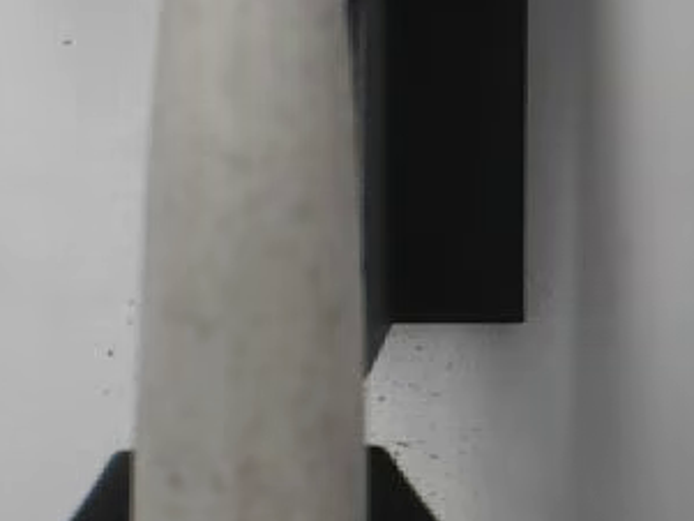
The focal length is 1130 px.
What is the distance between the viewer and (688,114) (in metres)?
0.262

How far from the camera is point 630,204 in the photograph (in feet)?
0.863

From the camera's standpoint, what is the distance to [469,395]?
0.267 m

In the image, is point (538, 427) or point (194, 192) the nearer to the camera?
point (194, 192)

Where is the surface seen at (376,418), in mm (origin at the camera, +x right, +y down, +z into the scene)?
(7, 38, 268)

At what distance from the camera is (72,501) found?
0.898 feet

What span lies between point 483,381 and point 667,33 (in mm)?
88

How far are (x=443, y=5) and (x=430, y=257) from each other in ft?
0.186

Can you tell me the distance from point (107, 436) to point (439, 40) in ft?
0.404

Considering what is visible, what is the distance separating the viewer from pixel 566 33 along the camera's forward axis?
263 mm

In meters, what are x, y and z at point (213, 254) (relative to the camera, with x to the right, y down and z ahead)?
(-0.010, 0.000, 0.084)

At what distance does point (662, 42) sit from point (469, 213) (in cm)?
5.7

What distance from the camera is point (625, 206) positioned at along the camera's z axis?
0.263 meters

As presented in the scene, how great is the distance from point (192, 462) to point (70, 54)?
0.208 metres

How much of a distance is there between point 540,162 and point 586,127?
13 mm

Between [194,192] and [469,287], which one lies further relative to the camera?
[469,287]

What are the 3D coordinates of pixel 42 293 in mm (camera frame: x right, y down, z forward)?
(-75, 8, 274)

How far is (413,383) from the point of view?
268mm

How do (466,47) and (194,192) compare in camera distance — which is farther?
(466,47)

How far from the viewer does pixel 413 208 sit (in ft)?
0.862

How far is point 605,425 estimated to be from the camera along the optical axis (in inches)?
10.41
